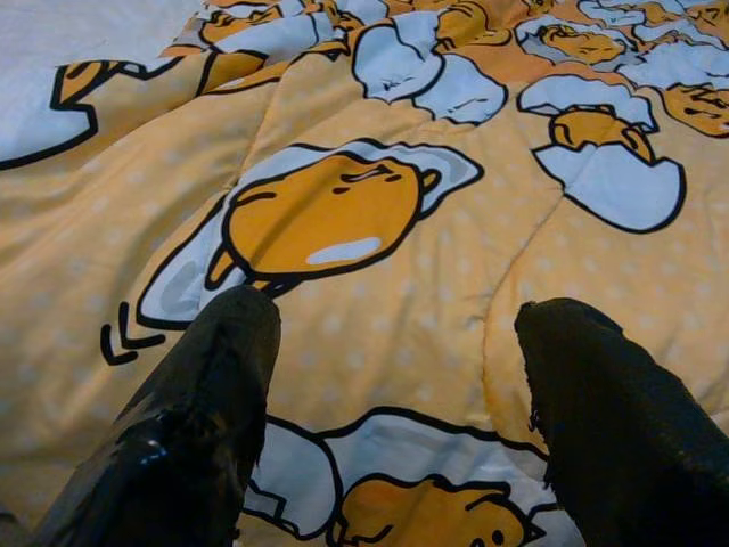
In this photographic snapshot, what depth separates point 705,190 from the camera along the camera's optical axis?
0.381m

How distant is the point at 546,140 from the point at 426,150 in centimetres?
12.0

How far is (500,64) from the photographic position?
0.532m

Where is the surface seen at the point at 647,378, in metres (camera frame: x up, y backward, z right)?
(-0.016, -0.068, 0.042)

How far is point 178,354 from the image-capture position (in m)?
0.073

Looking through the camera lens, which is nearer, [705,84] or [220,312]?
[220,312]

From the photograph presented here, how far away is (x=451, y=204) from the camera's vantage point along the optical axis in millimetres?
334

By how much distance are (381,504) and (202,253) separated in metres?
0.200

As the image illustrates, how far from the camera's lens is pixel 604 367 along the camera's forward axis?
7.3 cm

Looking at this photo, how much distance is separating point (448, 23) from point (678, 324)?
46.4cm

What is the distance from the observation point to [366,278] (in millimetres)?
288

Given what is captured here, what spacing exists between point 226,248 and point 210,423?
0.793ft

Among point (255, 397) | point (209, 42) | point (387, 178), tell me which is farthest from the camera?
point (209, 42)

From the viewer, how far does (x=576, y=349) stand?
0.080 m

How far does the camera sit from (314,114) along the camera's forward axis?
0.393 m

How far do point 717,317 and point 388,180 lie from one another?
233mm

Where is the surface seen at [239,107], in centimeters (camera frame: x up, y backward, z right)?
(12.6, -36.3, -9.6)

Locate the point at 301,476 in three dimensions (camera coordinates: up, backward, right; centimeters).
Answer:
(-13.2, -29.1, -3.8)

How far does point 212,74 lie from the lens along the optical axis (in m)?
0.382

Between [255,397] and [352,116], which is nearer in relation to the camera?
[255,397]

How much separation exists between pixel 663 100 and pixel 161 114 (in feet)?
1.643

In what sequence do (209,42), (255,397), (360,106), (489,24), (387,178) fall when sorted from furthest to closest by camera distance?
(489,24), (209,42), (360,106), (387,178), (255,397)

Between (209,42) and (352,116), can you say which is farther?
(209,42)
